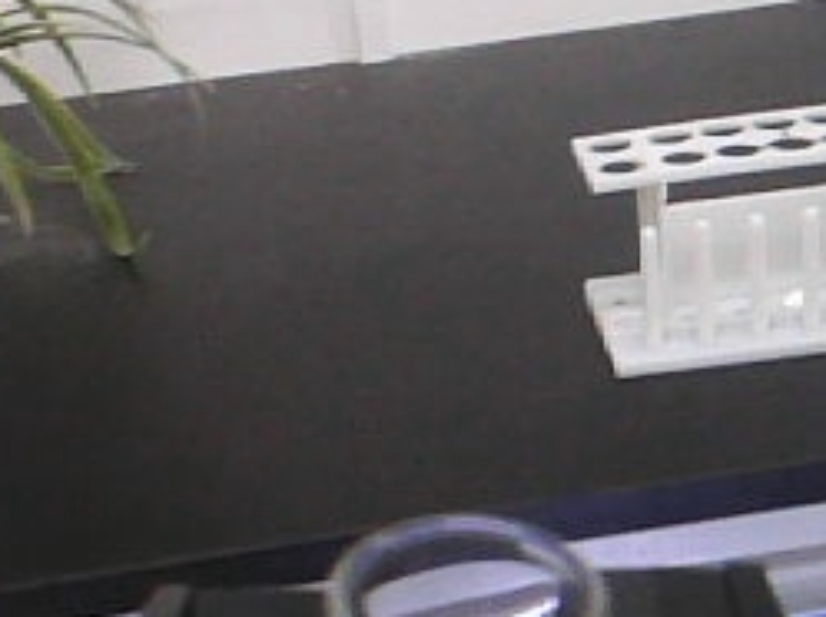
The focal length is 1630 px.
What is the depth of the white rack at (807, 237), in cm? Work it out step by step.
Physical span ≈ 12.8 cm
Opposite edges: (792, 110), (821, 351)
Apparent span = sqrt((821 - 792)^2 + (351 - 110)^2) = 243 px
Depth = focal length * physical span / apparent span = 1630 * 12.8 / 243 = 85.9 cm
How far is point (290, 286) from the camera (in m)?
0.948
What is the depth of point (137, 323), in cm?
91.9
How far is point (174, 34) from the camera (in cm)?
133.5
